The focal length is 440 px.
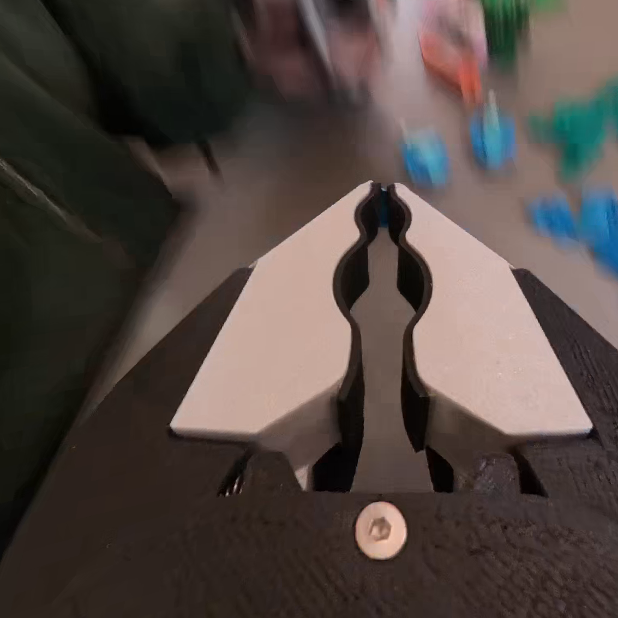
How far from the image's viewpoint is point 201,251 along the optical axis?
0.850 ft

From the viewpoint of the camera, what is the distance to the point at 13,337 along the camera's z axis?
28.8 cm

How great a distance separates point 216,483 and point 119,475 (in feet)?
0.044

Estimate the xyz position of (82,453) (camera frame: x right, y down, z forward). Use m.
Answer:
(-0.031, 0.019, 0.073)

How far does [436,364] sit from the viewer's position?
0.247ft

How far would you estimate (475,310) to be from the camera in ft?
0.271

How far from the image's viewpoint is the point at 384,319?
0.650 feet

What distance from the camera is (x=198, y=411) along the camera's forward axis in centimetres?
7.5

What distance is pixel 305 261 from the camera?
0.100 meters

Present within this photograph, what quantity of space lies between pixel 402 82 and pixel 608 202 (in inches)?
6.47

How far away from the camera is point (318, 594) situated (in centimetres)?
5.2

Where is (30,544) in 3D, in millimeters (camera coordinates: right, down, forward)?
(-32, 27, 66)

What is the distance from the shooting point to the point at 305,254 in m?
0.101

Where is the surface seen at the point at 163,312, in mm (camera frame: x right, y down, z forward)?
(-71, -2, 247)

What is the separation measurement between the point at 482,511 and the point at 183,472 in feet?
0.130
